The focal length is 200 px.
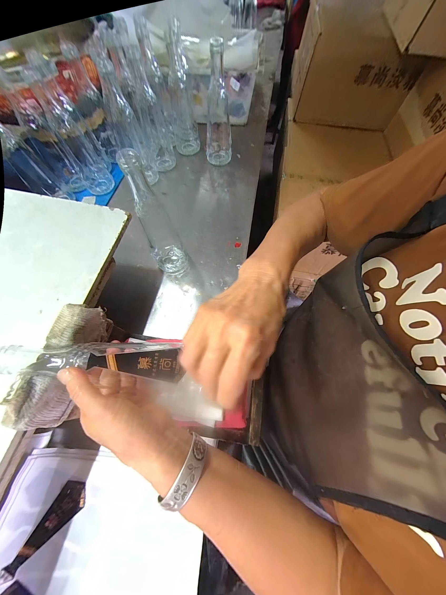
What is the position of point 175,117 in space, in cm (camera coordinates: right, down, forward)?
(-12.1, -45.9, 50.6)

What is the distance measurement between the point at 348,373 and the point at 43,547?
42.2cm

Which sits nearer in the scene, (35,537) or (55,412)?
(55,412)

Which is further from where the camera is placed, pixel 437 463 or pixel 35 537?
pixel 35 537

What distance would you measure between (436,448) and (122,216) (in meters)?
0.42

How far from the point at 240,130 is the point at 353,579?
0.91 metres

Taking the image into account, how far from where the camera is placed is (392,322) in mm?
165

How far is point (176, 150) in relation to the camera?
55.5 centimetres

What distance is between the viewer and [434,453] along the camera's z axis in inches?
4.74

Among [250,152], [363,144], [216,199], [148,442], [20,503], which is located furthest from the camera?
[363,144]

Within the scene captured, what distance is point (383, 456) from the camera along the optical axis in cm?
14.0

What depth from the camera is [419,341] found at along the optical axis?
0.15m

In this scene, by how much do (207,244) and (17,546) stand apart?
1.705ft

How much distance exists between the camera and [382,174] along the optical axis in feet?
0.72

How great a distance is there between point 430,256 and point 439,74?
98.7 cm

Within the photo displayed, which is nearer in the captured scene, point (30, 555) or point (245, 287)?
point (245, 287)

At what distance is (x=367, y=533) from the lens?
0.15 m

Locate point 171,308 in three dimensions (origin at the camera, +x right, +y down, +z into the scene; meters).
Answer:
(-0.102, 0.022, 0.389)

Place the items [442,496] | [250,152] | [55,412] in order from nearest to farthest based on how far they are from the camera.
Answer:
[442,496], [55,412], [250,152]

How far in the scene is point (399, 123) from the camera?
81.5cm

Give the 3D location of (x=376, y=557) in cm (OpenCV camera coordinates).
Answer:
(11.1, 18.9, 14.4)

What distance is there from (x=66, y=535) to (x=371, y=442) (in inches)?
14.99

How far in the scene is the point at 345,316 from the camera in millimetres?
201
